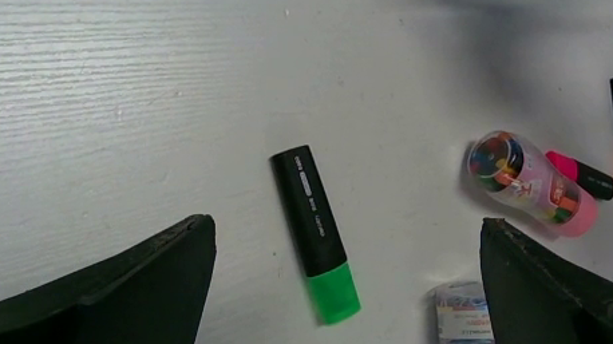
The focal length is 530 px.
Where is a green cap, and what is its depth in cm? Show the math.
Pixel: (333, 288)
Edge pixels: (326, 271), (345, 317)
Apparent span = sqrt((345 - 326)**2 + (317 - 271)**2) = 50 px
True span ~ 3.1 cm
Distance = focal length * true span / apparent span = 530 * 3.1 / 50 = 32.9 cm
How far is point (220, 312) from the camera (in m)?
0.282
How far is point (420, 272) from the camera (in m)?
0.367
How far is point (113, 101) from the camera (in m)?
0.254
